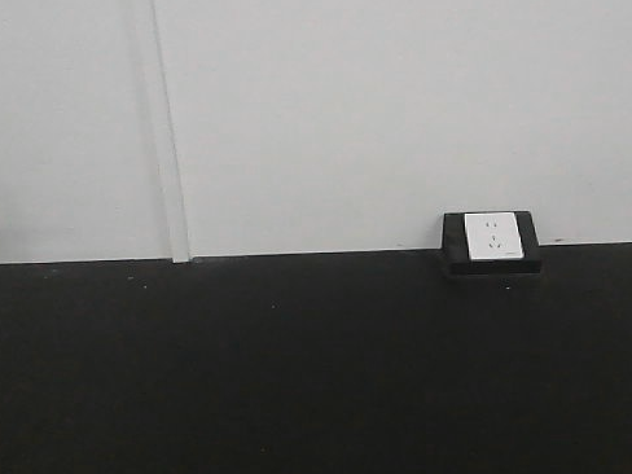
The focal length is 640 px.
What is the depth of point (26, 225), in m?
1.02
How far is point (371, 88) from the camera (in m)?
0.97
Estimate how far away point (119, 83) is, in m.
0.95
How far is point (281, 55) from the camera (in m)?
0.93
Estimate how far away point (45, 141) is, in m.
0.97
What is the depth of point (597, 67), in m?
0.99
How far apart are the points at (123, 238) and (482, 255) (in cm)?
58.7
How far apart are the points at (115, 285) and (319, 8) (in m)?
0.53
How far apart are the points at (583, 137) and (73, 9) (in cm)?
78.7
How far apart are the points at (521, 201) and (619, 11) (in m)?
0.33
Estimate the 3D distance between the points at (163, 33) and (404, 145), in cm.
39.3
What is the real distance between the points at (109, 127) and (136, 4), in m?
0.20
